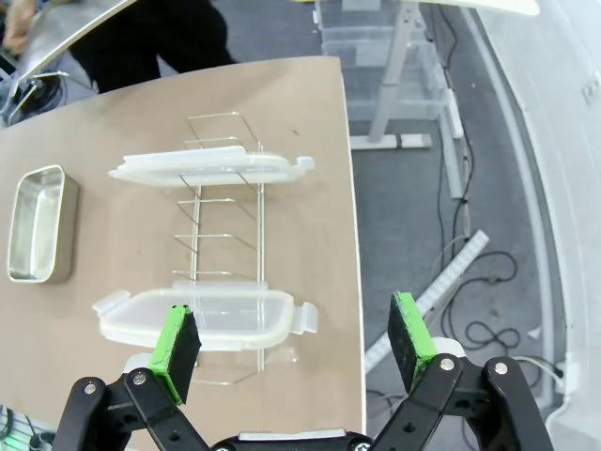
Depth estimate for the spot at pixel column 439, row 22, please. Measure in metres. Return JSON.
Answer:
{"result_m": 1.743}
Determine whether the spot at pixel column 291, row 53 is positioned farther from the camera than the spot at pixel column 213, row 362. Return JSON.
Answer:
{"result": true}
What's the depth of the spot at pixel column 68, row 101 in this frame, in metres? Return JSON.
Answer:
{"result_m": 1.617}
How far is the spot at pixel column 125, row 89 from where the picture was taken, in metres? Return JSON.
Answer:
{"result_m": 0.541}
